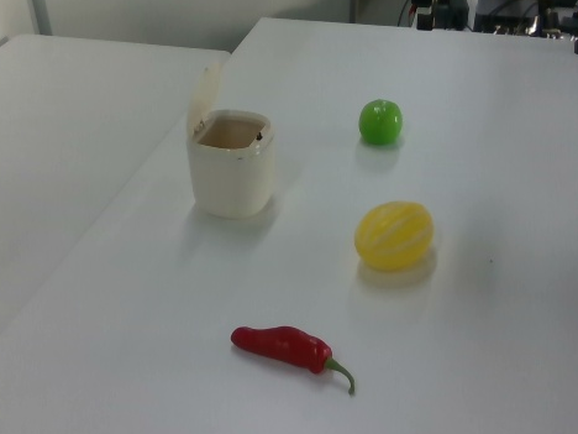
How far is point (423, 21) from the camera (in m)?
1.017
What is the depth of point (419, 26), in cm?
102.2
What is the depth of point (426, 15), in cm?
100.7
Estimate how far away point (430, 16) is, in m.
1.013
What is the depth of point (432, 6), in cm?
100.3
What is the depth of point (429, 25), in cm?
101.8
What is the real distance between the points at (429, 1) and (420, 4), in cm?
1.2
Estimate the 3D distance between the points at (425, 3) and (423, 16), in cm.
3.3
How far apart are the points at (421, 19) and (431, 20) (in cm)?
1.4
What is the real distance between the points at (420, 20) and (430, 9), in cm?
1.9
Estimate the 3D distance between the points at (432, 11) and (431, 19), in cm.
1.1
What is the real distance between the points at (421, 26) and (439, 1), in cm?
9.9
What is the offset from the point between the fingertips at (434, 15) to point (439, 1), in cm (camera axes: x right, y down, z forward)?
1.6, -2.8, 2.9
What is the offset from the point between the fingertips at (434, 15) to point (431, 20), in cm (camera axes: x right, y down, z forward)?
-1.6, 1.9, -4.6
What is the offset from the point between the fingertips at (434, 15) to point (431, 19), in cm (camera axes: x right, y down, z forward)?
-1.7, 1.8, -4.7
